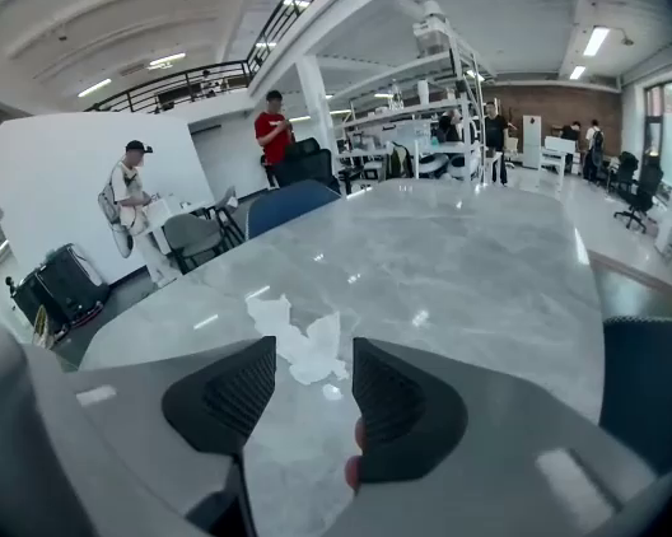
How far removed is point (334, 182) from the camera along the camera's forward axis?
1442mm

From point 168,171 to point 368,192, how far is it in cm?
310.8

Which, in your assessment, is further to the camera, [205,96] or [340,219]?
[205,96]

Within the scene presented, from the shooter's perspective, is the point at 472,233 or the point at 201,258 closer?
the point at 472,233

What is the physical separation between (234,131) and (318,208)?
544.5 centimetres

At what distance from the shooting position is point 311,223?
525 mm

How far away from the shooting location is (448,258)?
290mm

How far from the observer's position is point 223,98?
283.9 cm

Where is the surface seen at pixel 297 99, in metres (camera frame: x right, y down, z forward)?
(-0.999, -4.637, 4.124)

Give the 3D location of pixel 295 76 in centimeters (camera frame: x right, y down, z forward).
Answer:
(-65.5, -341.1, 245.7)

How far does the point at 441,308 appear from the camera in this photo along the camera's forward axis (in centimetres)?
22.2

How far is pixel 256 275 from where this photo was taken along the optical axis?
0.362 meters

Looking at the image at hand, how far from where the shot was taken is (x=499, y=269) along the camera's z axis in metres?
0.241

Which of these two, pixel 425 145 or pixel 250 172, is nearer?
pixel 425 145

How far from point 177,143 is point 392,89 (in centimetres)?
295.9

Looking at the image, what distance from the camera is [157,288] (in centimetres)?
182.9

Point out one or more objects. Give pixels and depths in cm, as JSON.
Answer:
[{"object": "paper scrap", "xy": [302, 337], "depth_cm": 23.3}]

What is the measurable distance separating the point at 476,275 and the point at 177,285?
1.952ft
